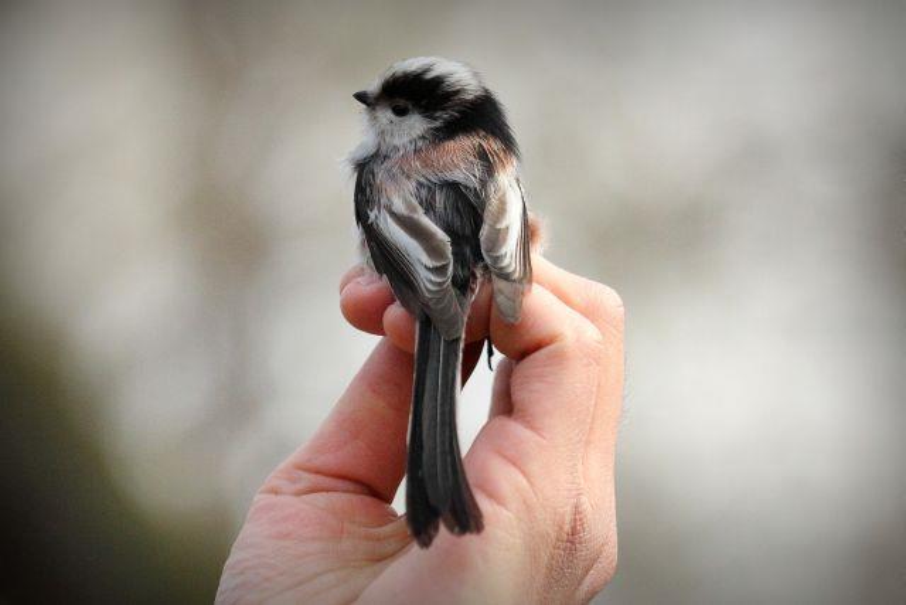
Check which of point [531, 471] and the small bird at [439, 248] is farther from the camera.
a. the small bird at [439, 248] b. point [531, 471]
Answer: a
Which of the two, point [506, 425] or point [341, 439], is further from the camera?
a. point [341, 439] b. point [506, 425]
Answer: a
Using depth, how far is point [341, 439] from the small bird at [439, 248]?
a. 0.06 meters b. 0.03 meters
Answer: a
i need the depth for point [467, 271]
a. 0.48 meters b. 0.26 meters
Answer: b
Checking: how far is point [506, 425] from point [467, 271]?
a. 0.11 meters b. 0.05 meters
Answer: b
